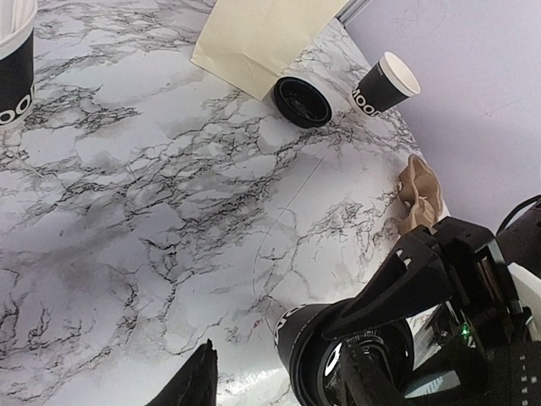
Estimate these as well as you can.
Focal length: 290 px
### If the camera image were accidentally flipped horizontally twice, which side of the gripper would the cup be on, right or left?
right

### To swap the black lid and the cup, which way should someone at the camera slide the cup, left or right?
left

